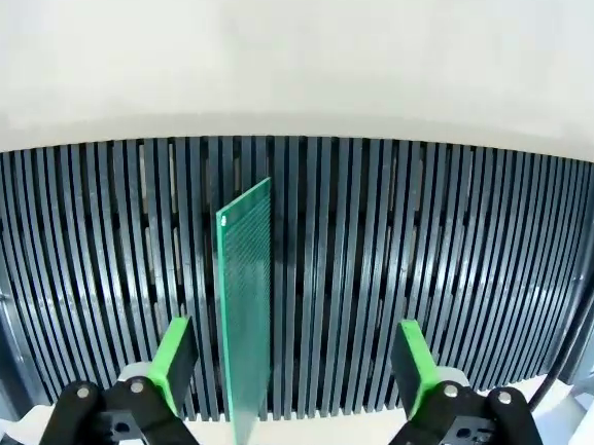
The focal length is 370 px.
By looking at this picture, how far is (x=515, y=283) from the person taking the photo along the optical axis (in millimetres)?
216

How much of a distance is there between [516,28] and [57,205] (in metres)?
0.30

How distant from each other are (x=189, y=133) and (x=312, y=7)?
9.6 cm

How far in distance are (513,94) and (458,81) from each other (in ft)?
0.14

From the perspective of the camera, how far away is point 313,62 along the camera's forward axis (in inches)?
7.28

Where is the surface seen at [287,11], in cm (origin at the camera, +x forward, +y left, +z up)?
(17.5, 0.4, 11.3)

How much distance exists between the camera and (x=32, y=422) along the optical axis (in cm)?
22.5

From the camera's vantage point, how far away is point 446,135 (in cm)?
20.4

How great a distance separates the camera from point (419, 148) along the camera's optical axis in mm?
183

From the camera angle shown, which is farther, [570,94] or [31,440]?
[31,440]

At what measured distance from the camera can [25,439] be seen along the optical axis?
23.0 cm

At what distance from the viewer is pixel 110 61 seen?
0.17 meters

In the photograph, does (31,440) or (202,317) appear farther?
(31,440)

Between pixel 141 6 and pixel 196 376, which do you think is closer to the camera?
pixel 141 6

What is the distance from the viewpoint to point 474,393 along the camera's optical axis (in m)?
0.09

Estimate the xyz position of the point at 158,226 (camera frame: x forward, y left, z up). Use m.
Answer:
(0.178, 0.070, -0.002)

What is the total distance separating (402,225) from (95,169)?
0.16m

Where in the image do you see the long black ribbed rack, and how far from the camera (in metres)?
(453, 275), 0.207 metres
